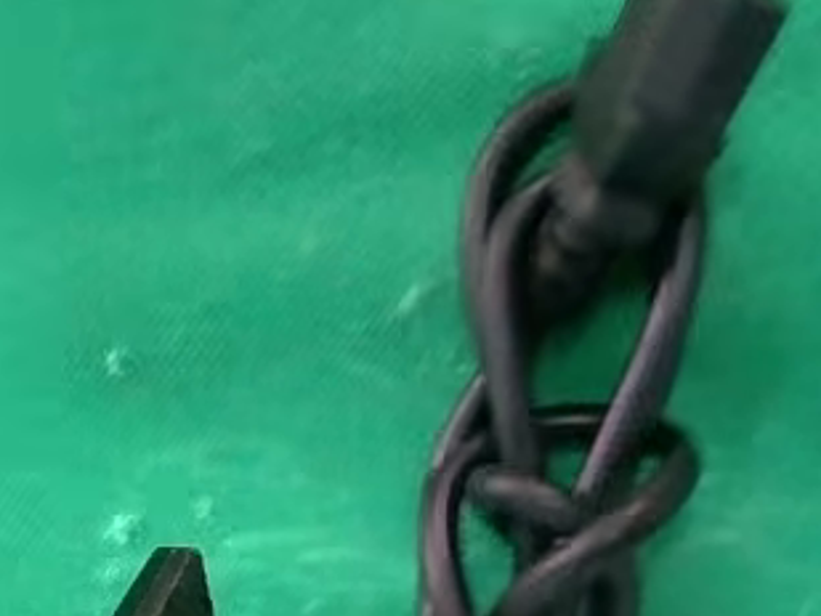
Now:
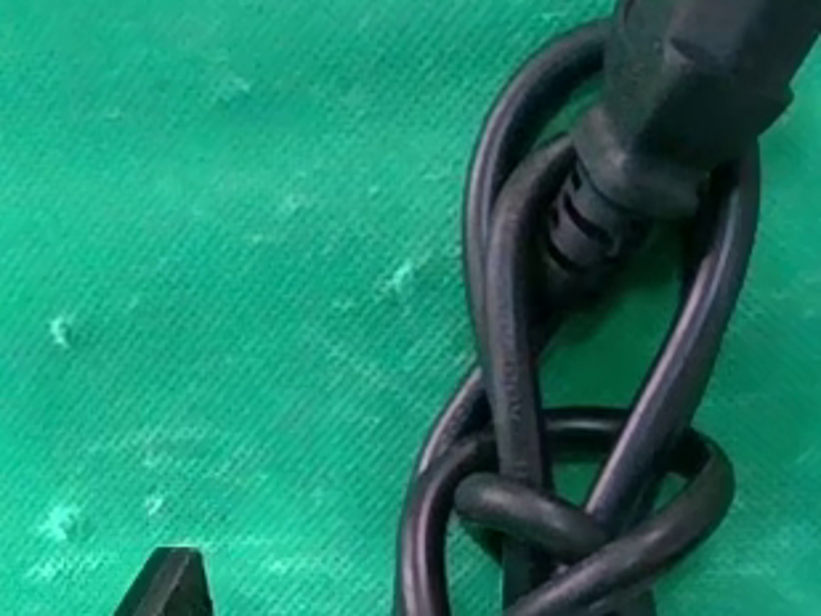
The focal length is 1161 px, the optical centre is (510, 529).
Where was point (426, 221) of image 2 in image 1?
[428, 253]
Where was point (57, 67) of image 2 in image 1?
[104, 136]
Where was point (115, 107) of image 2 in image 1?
[156, 168]
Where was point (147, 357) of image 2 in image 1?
[192, 380]
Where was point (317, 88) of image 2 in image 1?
[330, 144]
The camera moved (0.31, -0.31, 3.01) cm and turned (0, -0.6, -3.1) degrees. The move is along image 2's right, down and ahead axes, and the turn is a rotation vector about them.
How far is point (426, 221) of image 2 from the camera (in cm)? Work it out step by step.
Same point in image 1: (428, 253)
Lens distortion: small
With the camera's turn undone = (428, 253) rotated by (0, 0.6, 3.1) degrees = (455, 249)
Shift in x = 455 - 426 = 29 px
Pixels from centre = 455 - 510 = -55 px
Depth = (focal length * move right - pixels from centre * move ahead) / shift = (1161 * 0.31 - (-55) * 3.01) / 29 = (359.91 - (-165.55)) / 29 = 525.46 / 29 = 18.1 cm
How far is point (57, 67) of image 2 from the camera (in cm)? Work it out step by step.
Same point in image 1: (104, 136)
Lens distortion: small
With the camera's turn undone = (104, 136) rotated by (0, 0.6, 3.1) degrees = (139, 116)
Shift in x = 139 - 57 = 82 px
Pixels from centre = 139 - 510 = -371 px
Depth = (focal length * move right - pixels from centre * move ahead) / shift = (1161 * 0.31 - (-371) * 3.01) / 82 = (359.91 - (-1116.71)) / 82 = 1476.62 / 82 = 18.0 cm
